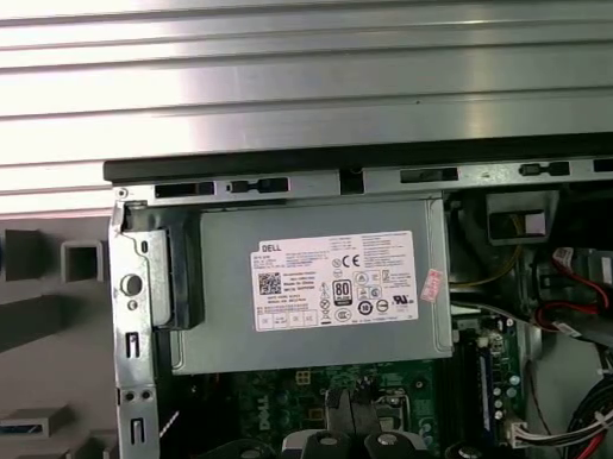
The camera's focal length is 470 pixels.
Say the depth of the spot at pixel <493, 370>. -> 35.4 centimeters
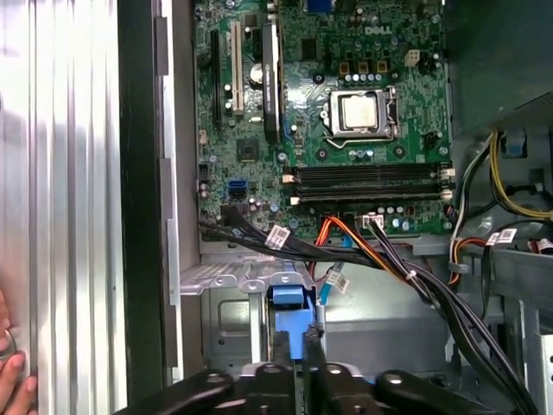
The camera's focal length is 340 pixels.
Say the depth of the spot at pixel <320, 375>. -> 10.8 centimeters
